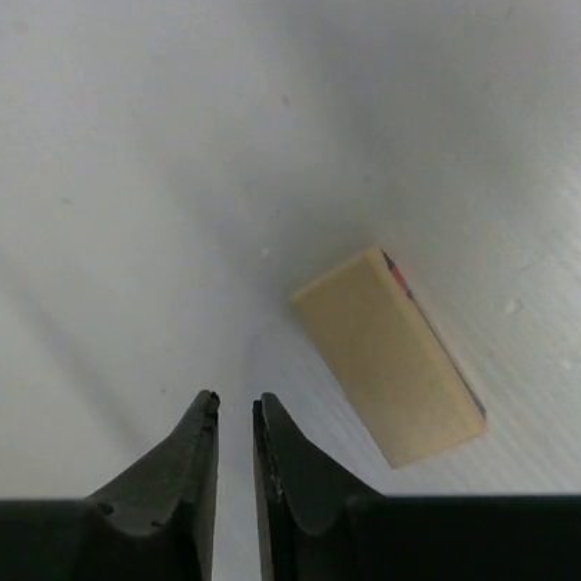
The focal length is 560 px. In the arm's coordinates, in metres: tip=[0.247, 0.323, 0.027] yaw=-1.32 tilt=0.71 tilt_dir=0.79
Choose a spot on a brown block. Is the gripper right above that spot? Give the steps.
Brown block: at (344, 329)
Where the gripper would land: (283, 360)
Gap right in the picture ~ 0.023 m
Gap up in the picture ~ 0.017 m
Picture right, in the arm's axes = (cos(yaw), sin(yaw)) = (cos(-1.32), sin(-1.32)) = (0.248, -0.969)
Picture up, in the arm's axes = (-sin(yaw), cos(yaw)) = (0.969, 0.248)
Move = gap right * picture right + gap up * picture up = 0.023 * (0.248, -0.969) + 0.017 * (0.969, 0.248) = (0.022, -0.018) m
Target = tip + move = (0.247, 0.323) + (0.022, -0.018) = (0.269, 0.305) m
Length of the move = sqrt(0.022**2 + (-0.018)**2) = 0.028 m
Lined up (within 0.02 m)? 0.028 >= 0.02, so no
